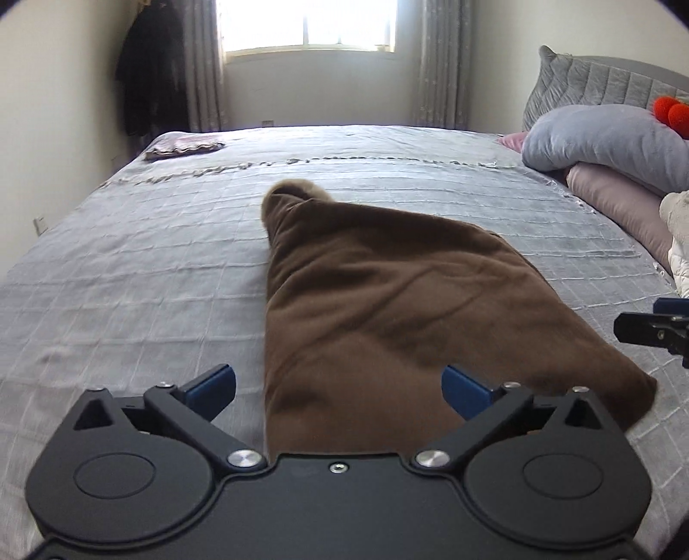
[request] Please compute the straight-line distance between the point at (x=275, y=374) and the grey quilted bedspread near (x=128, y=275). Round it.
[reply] 33 centimetres
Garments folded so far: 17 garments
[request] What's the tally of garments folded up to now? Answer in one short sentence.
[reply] So far, 17 garments have been folded.
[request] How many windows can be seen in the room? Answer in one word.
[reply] One
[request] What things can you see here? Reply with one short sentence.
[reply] I can see a bed with a grey cover, a brown cloth, pillows, curtains, a window and dark clothing hanging up.
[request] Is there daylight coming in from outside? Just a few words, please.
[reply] Yes, it's bright outside.
